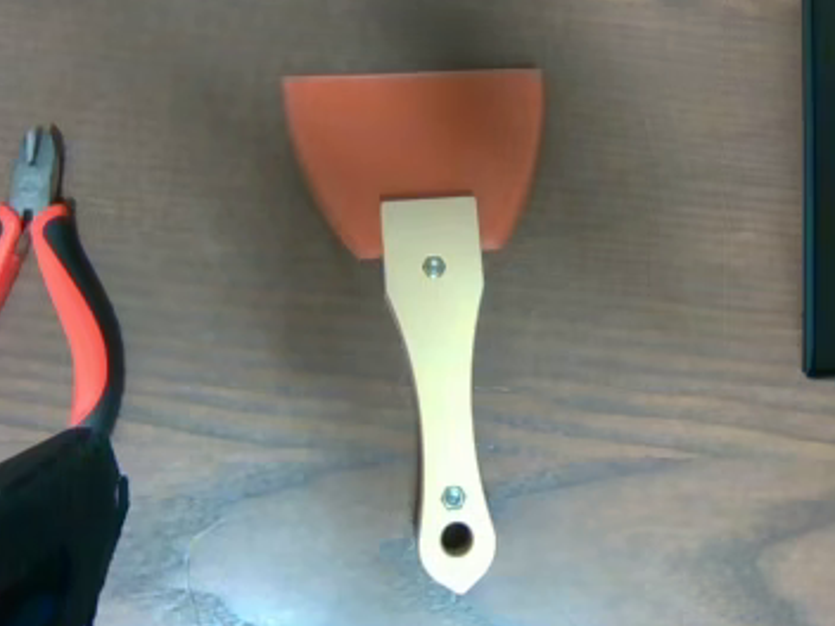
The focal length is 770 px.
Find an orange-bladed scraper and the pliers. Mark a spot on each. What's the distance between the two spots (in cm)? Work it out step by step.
Orange-bladed scraper: pixel (416, 143), depth ≈ 28.1 cm
Pliers: pixel (36, 214), depth ≈ 25.4 cm
Gap in the image plane ≈ 12.6 cm
Depth gap = 28.1 - 25.4 = 2.7 cm
Total distance = √(gap in the image plane² + depth gap²) = √(12.6² + 2.7²) = 12.9 cm
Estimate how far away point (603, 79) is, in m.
0.309
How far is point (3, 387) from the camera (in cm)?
25.0
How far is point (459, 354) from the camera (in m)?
0.259
